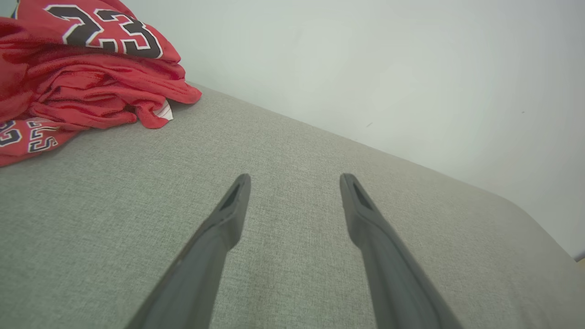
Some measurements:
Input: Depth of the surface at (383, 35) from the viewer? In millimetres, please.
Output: 508
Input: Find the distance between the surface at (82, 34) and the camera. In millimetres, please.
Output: 195
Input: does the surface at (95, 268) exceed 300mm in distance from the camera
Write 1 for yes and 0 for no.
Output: 0
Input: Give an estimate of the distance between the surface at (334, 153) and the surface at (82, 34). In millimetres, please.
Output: 339
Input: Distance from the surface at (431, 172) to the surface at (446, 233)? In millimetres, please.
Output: 222
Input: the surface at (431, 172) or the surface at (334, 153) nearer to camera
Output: surface at (334, 153)
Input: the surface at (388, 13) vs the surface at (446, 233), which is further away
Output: surface at (388, 13)
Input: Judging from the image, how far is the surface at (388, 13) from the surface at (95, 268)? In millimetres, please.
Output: 653
